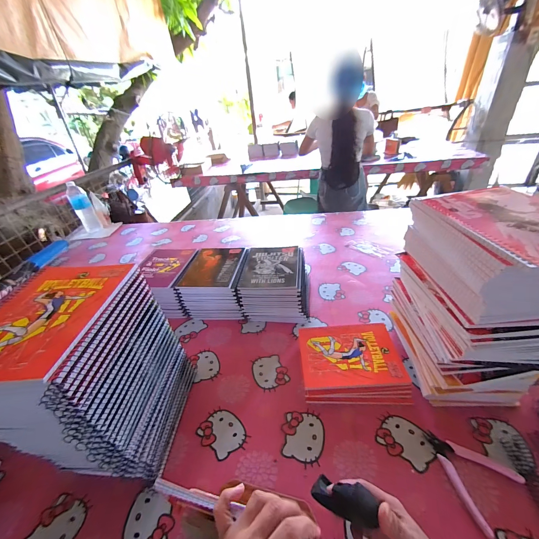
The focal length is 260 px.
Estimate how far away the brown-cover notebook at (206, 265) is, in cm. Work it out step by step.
Edge pixels: (177, 286), (244, 249)
Real size ≈ 22.0 cm
Size in pixels = √((244 - 177)² + (286 - 249)²) = 77 px
Distance = focal length · real size / size in pixels = 260 · 22.0 / 77 = 74.3 cm
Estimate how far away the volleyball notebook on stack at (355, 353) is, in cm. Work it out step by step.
Edge pixels: (300, 360), (399, 355)
Real size ≈ 21.0 cm
Size in pixels = √((399 - 300)² + (360 - 355)²) = 99 px
Distance = focal length · real size / size in pixels = 260 · 21.0 / 99 = 55.2 cm
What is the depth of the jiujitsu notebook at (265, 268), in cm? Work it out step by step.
Edge pixels: (240, 272), (300, 270)
Real size ≈ 16.6 cm
Size in pixels = √((300 - 240)² + (272 - 270)²) = 60 px
Distance = focal length · real size / size in pixels = 260 · 16.6 / 60 = 71.9 cm
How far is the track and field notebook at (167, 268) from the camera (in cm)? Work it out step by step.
Edge pixels: (139, 268), (196, 250)
Real size ≈ 17.9 cm
Size in pixels = √((196 - 139)² + (268 - 250)²) = 60 px
Distance = focal length · real size / size in pixels = 260 · 17.9 / 60 = 77.6 cm
